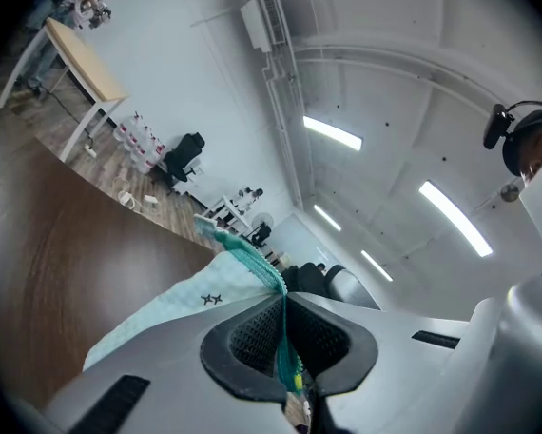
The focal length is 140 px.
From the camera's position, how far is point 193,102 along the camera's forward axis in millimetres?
2154

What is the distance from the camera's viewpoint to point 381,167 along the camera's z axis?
247.8 cm

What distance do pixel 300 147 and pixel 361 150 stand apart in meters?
1.94

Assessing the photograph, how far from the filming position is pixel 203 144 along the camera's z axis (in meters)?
2.71

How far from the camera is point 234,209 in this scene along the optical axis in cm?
328.9

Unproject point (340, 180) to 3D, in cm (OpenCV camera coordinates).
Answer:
(214.6, -115.4, 409.0)

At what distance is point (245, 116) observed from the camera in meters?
2.90

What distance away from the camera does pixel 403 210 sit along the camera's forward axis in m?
2.56

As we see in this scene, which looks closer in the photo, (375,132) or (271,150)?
(375,132)

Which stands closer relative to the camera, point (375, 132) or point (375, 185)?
point (375, 132)

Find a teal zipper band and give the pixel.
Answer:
(257, 260)

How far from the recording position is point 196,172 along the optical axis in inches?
113.75

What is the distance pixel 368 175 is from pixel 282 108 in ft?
8.66

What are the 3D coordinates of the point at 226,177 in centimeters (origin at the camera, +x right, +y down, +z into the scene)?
(-118.8, -105.9, 373.6)

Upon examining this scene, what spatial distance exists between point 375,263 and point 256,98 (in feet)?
17.69

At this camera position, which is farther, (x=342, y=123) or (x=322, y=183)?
(x=322, y=183)

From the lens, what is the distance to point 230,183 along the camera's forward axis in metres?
3.93

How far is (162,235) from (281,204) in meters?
5.40
